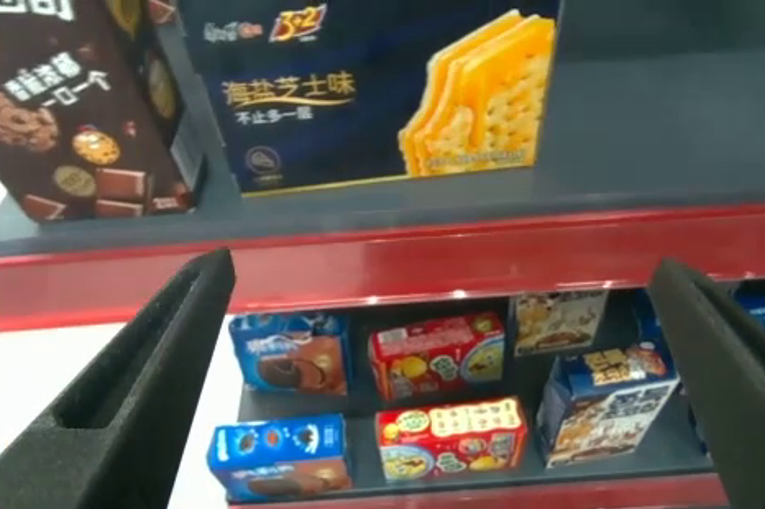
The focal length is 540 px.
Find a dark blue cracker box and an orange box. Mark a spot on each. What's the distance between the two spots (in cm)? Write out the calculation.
Dark blue cracker box: at (276, 458), depth ≈ 49.8 cm
Orange box: at (440, 440), depth ≈ 50.8 cm
Offset in the image plane ≈ 15.4 cm
Depth offset = 50.8 − 49.8 = 1.0 cm
Distance = √(offset in the image plane² + depth offset²) = √(15.4² + 1.0²) = 15.4 cm
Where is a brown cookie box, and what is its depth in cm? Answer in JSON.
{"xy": [43, 73], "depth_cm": 20.7}
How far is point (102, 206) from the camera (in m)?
0.26
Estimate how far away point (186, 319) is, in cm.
10.1
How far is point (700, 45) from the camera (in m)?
0.34
